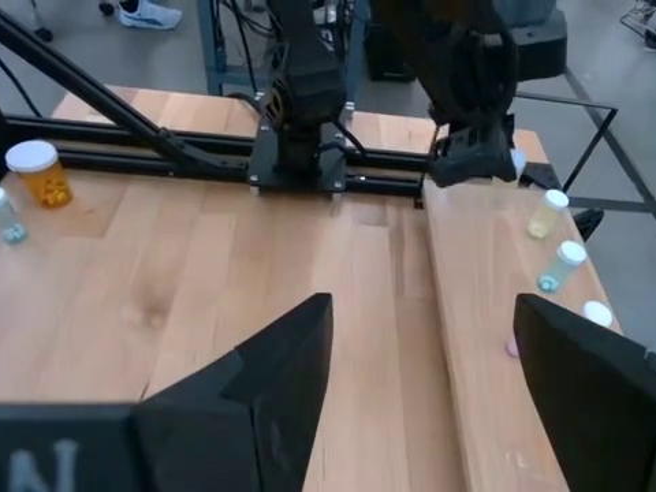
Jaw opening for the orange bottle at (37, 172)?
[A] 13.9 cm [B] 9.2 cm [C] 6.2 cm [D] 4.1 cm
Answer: [D]
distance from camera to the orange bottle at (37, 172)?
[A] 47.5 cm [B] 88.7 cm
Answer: [A]
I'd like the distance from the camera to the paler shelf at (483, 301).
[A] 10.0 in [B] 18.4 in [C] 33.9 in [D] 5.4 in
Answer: [B]
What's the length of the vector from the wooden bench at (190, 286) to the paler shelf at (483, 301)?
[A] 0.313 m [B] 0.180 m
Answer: [A]
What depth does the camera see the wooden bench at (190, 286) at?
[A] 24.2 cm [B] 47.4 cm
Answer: [B]
